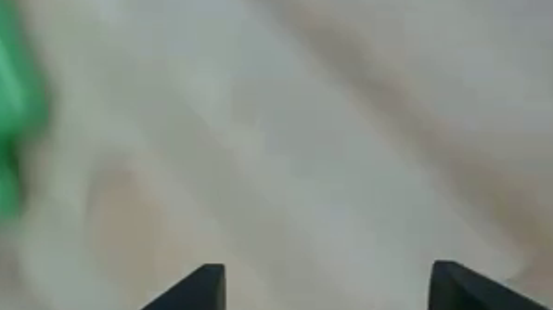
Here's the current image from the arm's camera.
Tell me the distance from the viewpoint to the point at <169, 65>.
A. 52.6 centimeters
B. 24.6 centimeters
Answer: B
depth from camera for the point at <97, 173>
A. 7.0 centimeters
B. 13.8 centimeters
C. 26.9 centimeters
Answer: C
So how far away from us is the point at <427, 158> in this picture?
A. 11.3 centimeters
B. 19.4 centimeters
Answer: B
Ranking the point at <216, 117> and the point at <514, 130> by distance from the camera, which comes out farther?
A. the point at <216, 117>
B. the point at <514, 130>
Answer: A
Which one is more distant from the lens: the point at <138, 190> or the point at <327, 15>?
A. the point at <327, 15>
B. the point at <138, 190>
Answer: B
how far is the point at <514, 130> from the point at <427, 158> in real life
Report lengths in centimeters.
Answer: 2.8 centimeters
